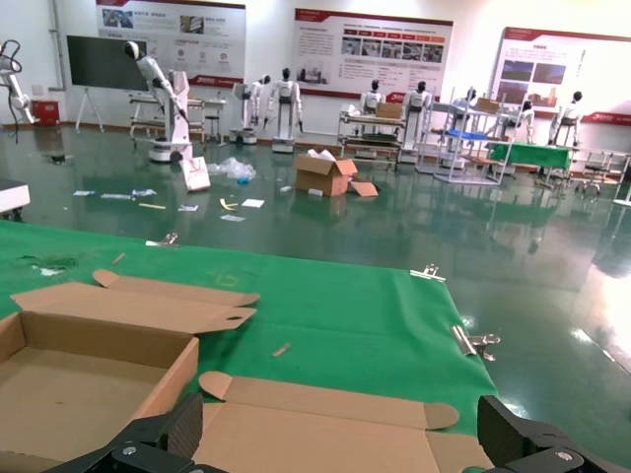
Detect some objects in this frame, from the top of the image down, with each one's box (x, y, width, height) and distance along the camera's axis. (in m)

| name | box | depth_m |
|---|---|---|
| red and white poster | [96, 0, 149, 88] | 6.846 |
| red and white poster | [292, 9, 161, 92] | 6.745 |
| red and white poster | [492, 28, 139, 98] | 6.158 |
| white humanoid robot | [124, 41, 68, 122] | 5.206 |
| white humanoid robot | [263, 68, 40, 85] | 6.965 |
| white humanoid robot | [230, 75, 41, 70] | 7.084 |
| white humanoid robot | [356, 80, 30, 79] | 6.854 |
| white humanoid robot | [401, 81, 31, 82] | 6.756 |
| white humanoid robot | [548, 91, 35, 56] | 6.241 |
| red box | [33, 101, 26, 25] | 6.824 |
| green covered table | [488, 143, 83, 26] | 5.851 |
| open brown cardboard box | [294, 154, 63, 43] | 4.397 |
| clear plastic bag | [207, 157, 49, 23] | 5.145 |
| green covered table | [0, 222, 497, 214] | 0.628 |
| cardboard box on floor | [0, 271, 258, 202] | 0.494 |
| silver metal clip | [452, 325, 49, 36] | 0.606 |
| cardboard box on floor | [193, 372, 300, 101] | 0.419 |

